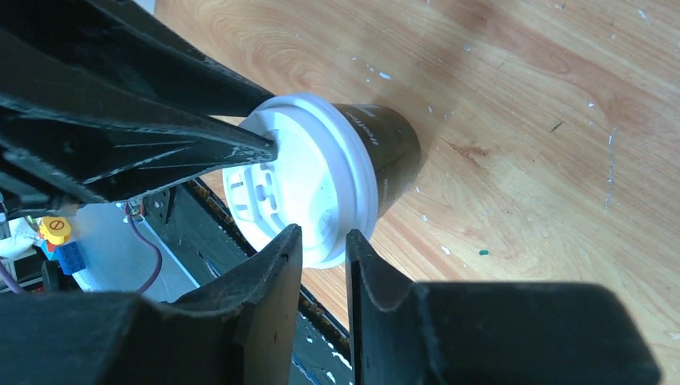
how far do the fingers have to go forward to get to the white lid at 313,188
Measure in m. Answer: 0.016 m
